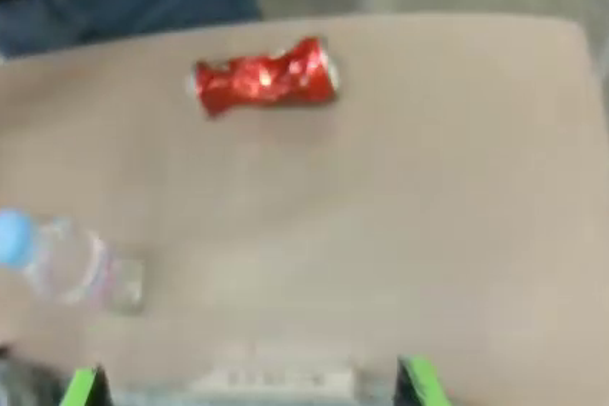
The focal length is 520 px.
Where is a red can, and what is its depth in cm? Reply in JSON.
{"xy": [298, 76], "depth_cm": 41.7}
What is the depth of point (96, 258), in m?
0.346
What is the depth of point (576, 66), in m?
0.389
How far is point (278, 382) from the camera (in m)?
0.354
